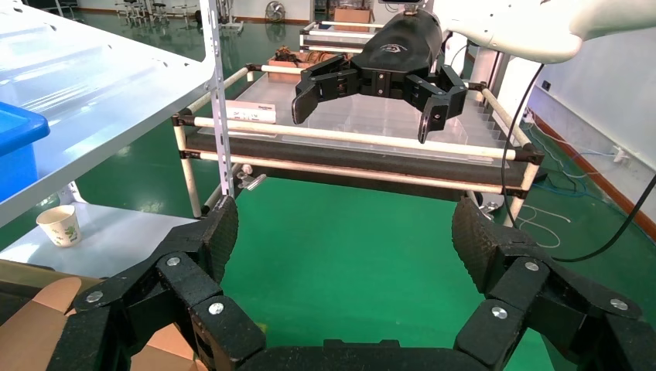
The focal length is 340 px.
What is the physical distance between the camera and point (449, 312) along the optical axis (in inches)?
21.06

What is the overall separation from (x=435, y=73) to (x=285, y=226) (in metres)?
0.451

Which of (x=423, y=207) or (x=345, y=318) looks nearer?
(x=345, y=318)

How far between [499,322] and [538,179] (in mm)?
2882

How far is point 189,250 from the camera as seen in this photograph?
0.112 metres

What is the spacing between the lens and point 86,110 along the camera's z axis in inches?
17.22

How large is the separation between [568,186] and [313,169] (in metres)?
2.350

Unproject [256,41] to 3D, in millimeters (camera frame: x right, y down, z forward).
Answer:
(-1032, -2118, 4785)

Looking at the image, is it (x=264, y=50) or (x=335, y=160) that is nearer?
(x=335, y=160)

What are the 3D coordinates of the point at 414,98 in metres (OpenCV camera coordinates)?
(0.077, -0.082, 0.302)

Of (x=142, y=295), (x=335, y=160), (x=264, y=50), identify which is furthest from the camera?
(x=264, y=50)

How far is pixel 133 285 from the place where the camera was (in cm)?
9.8

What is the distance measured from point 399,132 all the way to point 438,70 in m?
0.719

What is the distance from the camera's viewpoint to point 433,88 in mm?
280

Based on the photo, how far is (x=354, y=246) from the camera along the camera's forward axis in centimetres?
65.0

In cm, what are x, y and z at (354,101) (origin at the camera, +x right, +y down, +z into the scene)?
(9.6, -32.7, 125.2)

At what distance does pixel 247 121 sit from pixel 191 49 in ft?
12.445

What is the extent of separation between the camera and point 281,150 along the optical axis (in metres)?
0.968

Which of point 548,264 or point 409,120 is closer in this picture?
point 548,264

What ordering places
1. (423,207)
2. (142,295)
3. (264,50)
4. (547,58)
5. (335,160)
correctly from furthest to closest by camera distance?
(264,50) → (335,160) → (423,207) → (547,58) → (142,295)

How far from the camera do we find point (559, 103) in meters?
2.984

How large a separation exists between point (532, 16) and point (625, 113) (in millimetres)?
2511

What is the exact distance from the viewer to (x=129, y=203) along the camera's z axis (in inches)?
79.36
